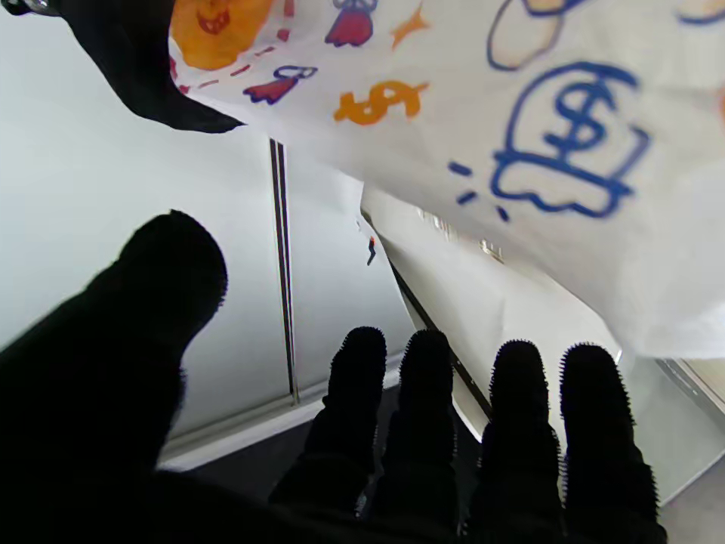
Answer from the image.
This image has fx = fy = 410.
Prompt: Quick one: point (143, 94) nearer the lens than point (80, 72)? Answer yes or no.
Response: Yes

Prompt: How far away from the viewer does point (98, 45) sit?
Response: 207 millimeters

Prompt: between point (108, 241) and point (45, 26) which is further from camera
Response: Point (108, 241)

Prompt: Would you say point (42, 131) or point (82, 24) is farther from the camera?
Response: Point (42, 131)

